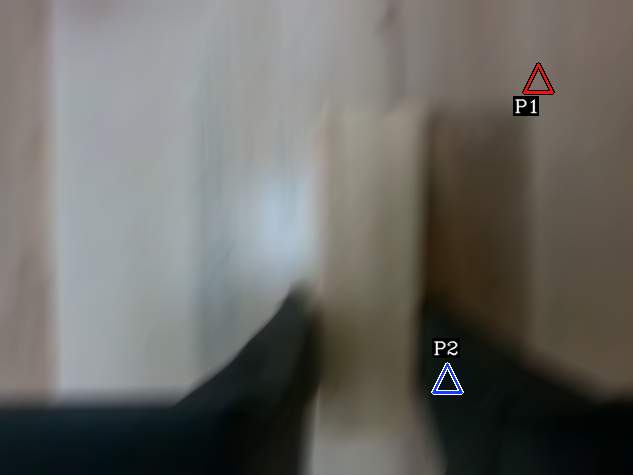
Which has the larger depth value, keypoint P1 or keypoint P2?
keypoint P1
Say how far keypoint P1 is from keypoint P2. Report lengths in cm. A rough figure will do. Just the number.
8
